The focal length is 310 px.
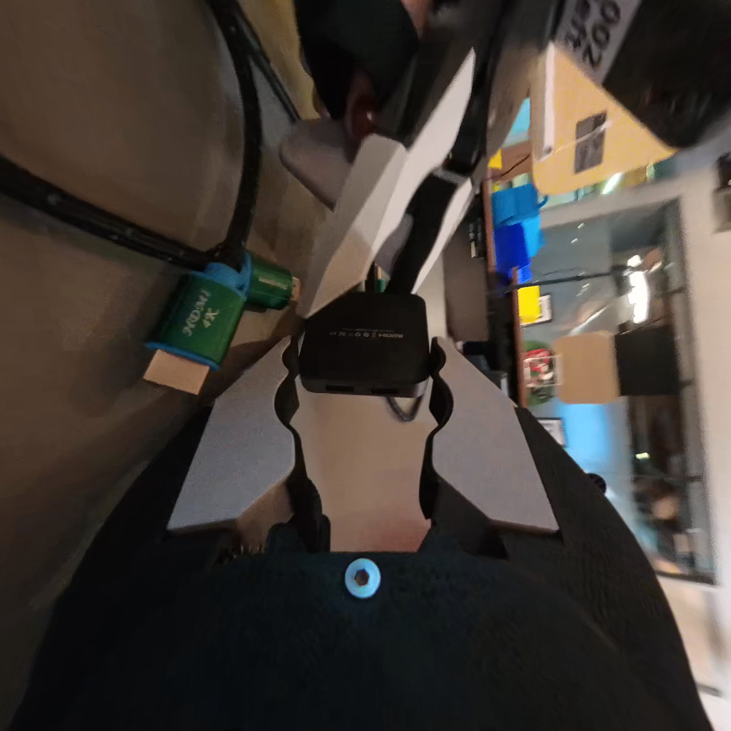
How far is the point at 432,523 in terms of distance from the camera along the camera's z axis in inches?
3.06

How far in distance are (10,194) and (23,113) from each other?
26 mm

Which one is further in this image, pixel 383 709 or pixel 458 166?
pixel 458 166

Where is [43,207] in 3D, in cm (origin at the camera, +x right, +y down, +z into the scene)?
(-7.1, -3.5, 6.8)

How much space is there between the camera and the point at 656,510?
10.198ft

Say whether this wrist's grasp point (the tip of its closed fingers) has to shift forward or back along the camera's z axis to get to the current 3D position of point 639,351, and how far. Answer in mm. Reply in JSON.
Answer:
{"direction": "forward", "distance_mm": 1192}

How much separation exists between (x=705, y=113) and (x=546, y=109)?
0.424m

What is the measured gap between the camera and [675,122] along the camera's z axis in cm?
11.7

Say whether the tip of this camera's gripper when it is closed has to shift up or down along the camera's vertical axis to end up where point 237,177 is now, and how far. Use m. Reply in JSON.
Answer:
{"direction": "up", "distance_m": 0.066}

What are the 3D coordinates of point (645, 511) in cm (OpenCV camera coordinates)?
(287.6, 149.9, 314.9)

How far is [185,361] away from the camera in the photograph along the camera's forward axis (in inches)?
3.44

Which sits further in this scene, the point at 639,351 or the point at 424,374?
the point at 639,351

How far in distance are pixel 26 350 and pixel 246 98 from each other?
0.369 ft

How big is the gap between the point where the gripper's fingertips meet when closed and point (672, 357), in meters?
1.660

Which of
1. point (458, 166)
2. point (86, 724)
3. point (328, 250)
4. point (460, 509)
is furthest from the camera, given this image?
point (458, 166)

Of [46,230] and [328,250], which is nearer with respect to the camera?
[46,230]

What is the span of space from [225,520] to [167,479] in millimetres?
20

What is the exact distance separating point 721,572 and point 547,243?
360.8cm

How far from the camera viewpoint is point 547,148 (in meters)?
0.452

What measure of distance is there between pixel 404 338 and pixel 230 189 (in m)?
0.097

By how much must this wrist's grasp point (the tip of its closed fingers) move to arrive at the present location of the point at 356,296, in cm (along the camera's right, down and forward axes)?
(-0.4, -2.2, 0.2)

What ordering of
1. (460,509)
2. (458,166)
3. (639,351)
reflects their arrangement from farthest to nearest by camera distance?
(639,351), (458,166), (460,509)

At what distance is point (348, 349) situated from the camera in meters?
0.142

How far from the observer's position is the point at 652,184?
313.7cm

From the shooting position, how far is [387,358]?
0.141 meters

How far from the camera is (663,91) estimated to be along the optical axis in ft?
0.373

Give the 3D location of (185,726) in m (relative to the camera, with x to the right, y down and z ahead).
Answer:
(-0.022, 0.043, 0.037)
